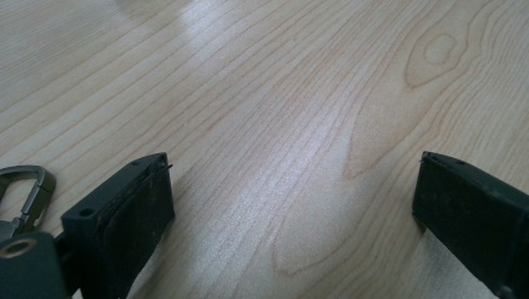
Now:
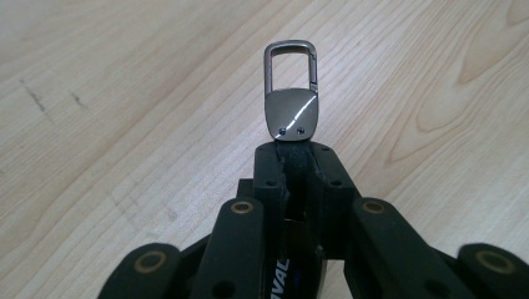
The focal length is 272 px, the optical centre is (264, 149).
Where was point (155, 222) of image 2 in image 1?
out of view
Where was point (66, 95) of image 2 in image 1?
out of view
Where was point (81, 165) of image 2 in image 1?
out of view
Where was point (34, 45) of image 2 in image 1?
out of view
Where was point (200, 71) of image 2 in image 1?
out of view
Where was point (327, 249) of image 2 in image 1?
on the gripper
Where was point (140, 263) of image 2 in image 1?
on the gripper
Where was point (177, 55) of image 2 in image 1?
out of view
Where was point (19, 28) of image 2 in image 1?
out of view
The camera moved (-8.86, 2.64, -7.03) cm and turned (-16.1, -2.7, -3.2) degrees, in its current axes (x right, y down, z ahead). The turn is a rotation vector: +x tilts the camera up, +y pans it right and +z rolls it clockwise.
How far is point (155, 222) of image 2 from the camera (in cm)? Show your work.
In image 1: out of view, so can't triangulate
Depth ≈ 16.0 cm
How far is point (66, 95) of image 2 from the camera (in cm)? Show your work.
In image 1: out of view, so can't triangulate
Depth ≈ 17.8 cm
